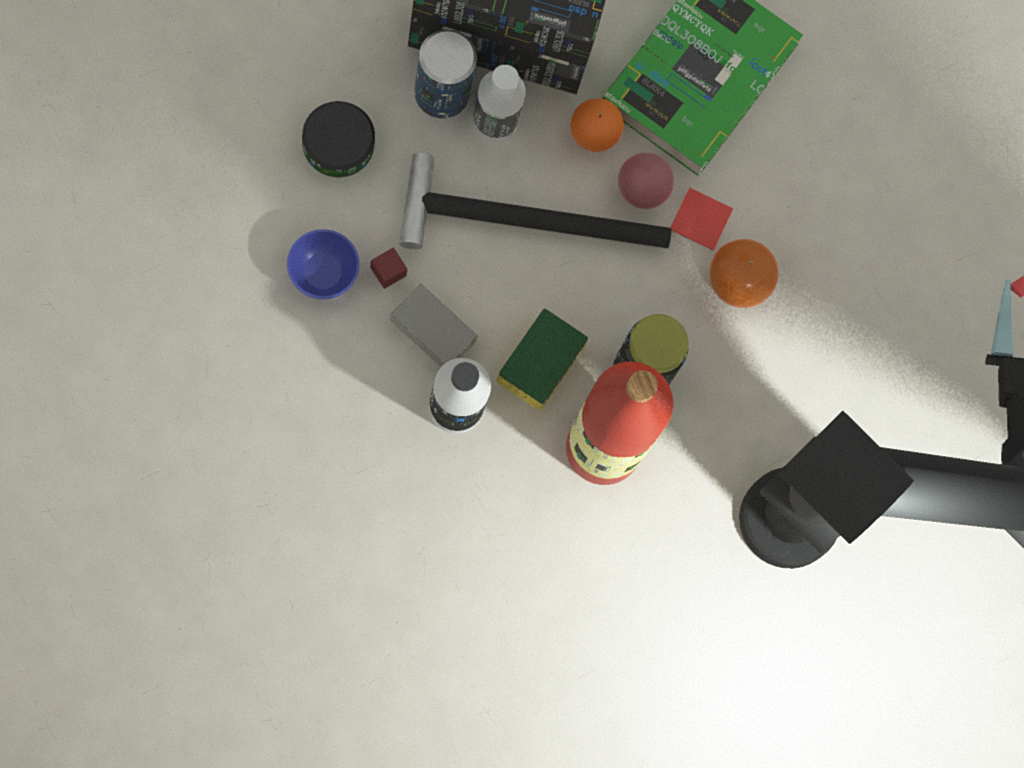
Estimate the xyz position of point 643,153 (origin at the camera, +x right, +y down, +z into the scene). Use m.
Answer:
(0.154, -0.269, 2.666)

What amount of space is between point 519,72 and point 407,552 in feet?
1.934

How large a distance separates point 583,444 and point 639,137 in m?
0.428

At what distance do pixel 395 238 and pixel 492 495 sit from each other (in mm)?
325

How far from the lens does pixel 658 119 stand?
270.1cm

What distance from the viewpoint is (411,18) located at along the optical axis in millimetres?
2642

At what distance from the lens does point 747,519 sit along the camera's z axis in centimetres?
259.2

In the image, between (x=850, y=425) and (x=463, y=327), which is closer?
(x=850, y=425)

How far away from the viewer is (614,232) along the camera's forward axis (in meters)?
2.670

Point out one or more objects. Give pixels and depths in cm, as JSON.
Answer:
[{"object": "block", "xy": [433, 326], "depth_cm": 261.8}]

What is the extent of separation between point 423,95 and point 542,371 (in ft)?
1.164

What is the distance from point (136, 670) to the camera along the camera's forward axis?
99.36 inches

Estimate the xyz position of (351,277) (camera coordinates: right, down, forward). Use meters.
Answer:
(-0.185, -0.123, 2.633)

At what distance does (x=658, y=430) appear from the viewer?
2.397 metres

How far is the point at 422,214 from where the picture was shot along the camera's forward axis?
8.705 feet

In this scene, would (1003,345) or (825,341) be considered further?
(825,341)

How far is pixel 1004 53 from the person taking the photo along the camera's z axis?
2795 millimetres
